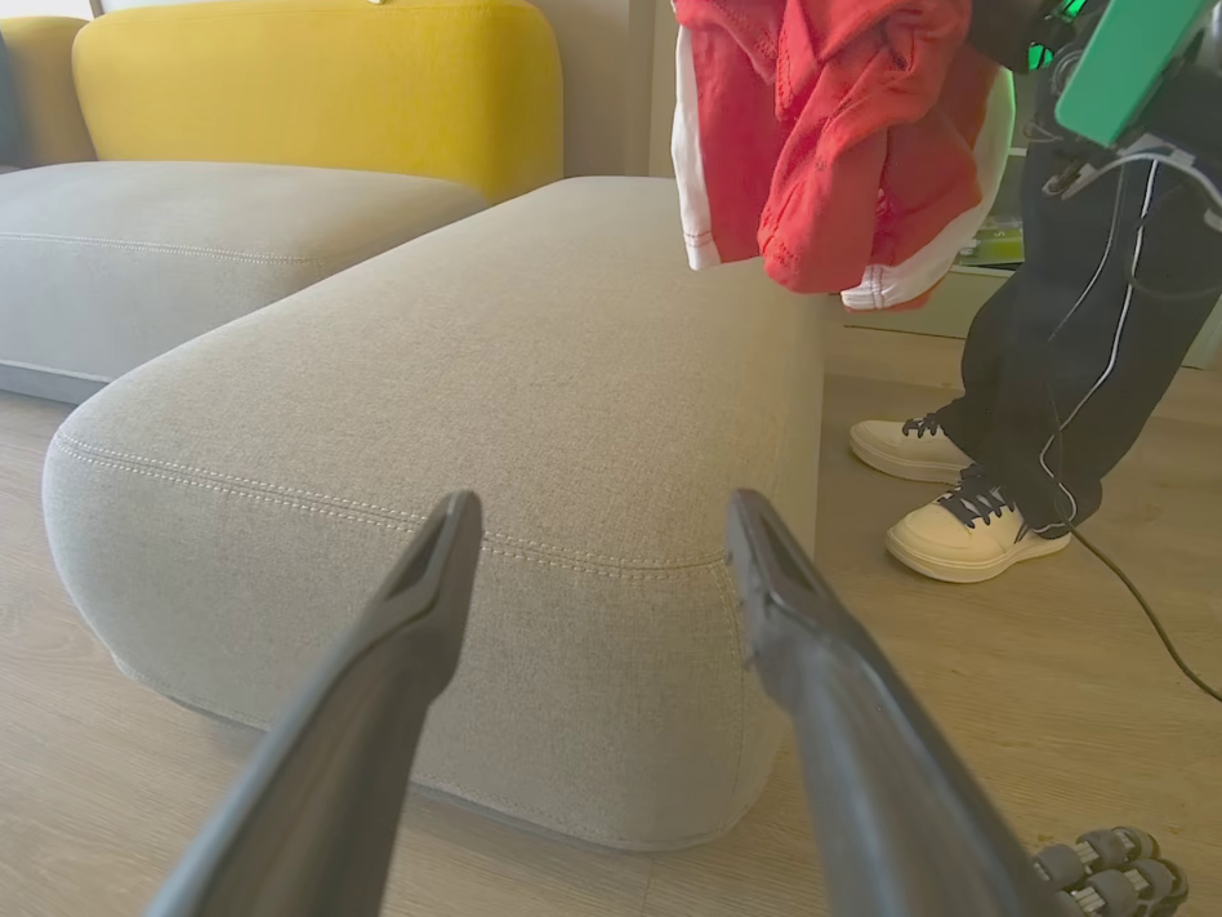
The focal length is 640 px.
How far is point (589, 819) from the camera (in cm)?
41.9
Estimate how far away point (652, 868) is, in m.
0.519
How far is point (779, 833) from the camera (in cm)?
54.8
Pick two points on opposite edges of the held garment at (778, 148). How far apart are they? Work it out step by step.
Real span ≈ 12.0 cm
Opposite edges: (673, 148), (973, 148)
Span in pixels = 973 − 673 = 300 px
